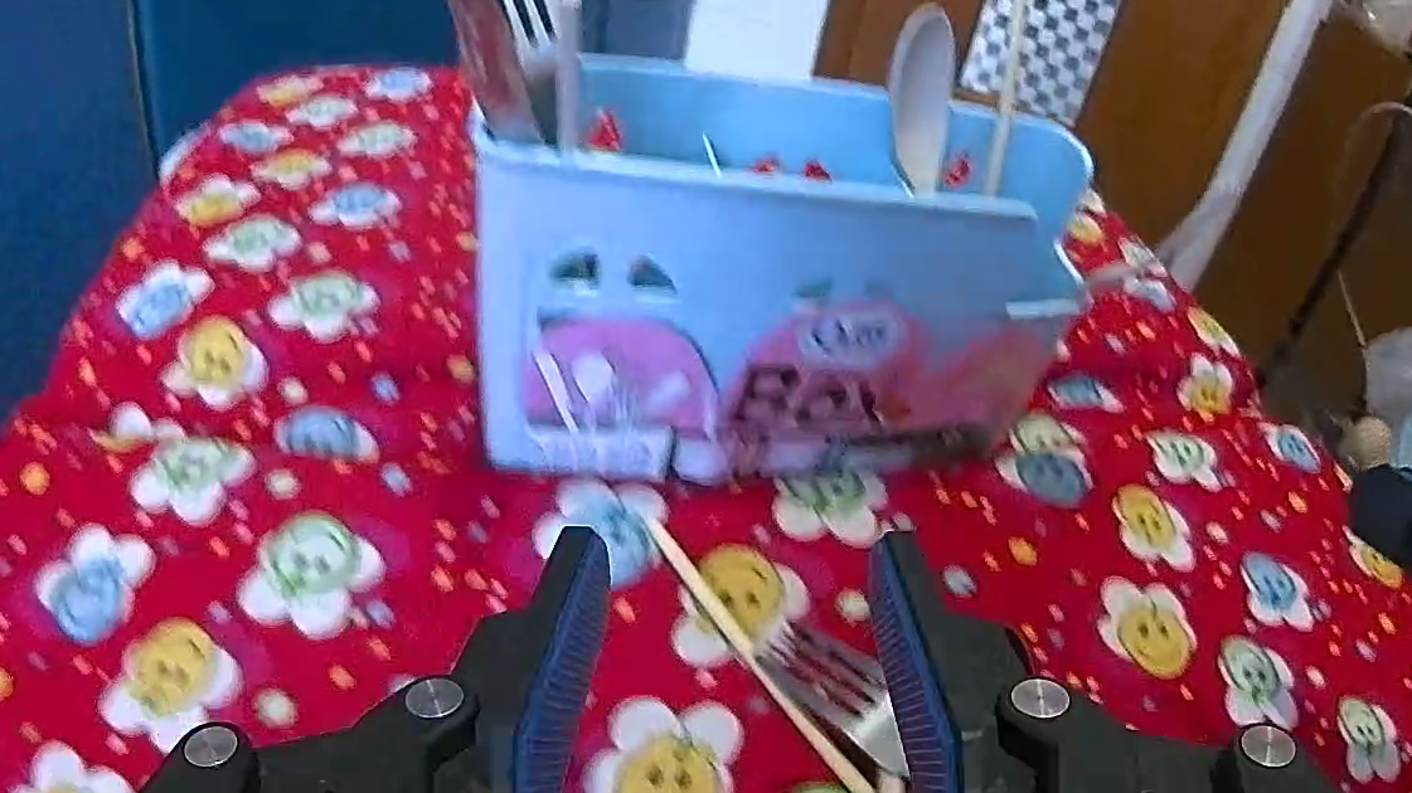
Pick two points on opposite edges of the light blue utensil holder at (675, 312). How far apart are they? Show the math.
Physical size ~ 12.2 cm
Edges: (775, 474), (782, 83)
Size in pixels = sqrt((782 - 775)**2 + (474 - 83)**2) = 391 px
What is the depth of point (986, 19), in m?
1.393
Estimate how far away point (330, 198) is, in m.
0.324
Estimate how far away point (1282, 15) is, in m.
1.133
